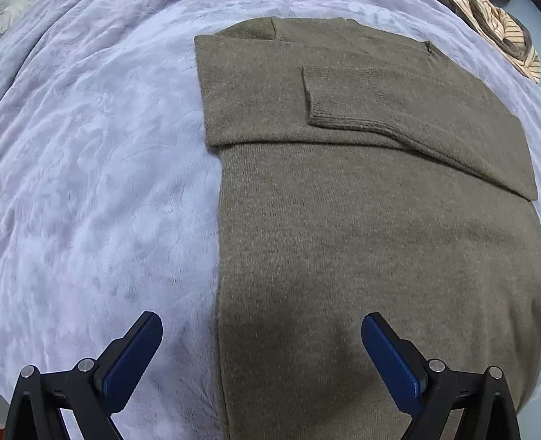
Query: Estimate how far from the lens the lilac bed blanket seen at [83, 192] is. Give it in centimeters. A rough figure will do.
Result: 18cm.
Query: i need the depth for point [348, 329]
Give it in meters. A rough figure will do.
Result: 0.15m.
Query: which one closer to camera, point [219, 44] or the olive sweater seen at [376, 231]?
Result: The olive sweater seen at [376, 231].
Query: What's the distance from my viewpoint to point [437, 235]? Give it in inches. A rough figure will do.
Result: 6in.
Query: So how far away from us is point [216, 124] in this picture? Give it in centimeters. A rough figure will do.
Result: 19cm.
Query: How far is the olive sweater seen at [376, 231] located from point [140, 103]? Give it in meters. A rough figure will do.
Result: 0.25m.
